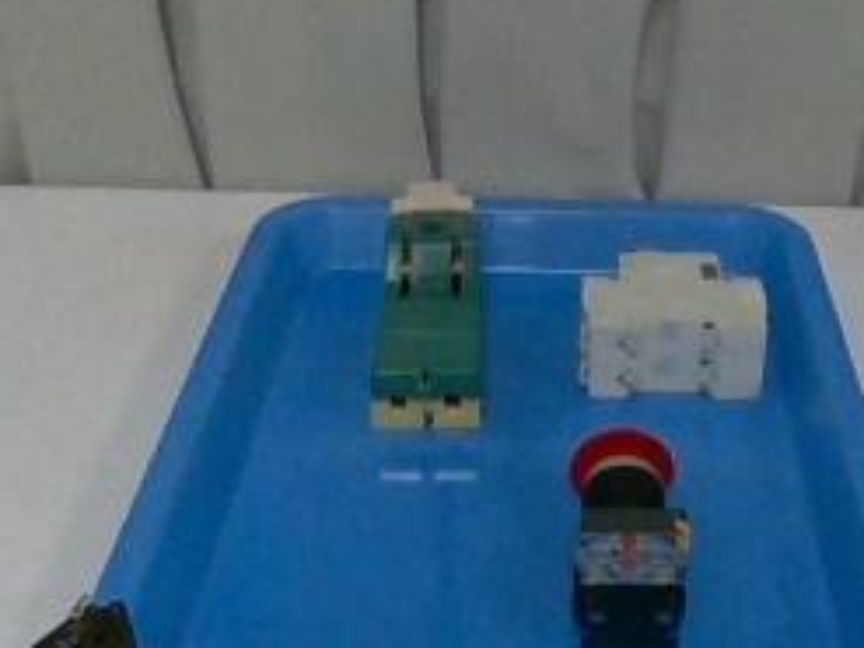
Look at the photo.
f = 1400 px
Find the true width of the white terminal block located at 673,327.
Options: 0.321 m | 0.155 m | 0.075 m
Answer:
0.075 m
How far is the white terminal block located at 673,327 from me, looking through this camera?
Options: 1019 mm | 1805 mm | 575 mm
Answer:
575 mm
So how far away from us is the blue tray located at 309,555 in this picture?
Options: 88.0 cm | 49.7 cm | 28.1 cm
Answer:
49.7 cm
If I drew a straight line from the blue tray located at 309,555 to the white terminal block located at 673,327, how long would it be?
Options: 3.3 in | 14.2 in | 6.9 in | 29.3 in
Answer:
6.9 in
